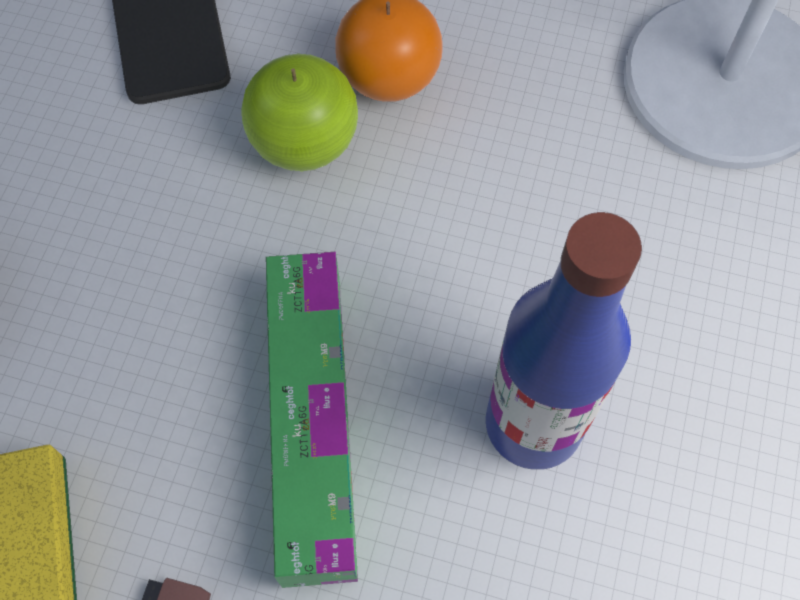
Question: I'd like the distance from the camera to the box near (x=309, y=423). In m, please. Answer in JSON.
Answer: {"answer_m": 0.564}

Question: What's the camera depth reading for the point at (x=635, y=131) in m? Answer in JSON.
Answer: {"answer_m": 0.692}

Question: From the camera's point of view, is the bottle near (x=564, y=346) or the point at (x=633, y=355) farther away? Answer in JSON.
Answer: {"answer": "point at (x=633, y=355)"}

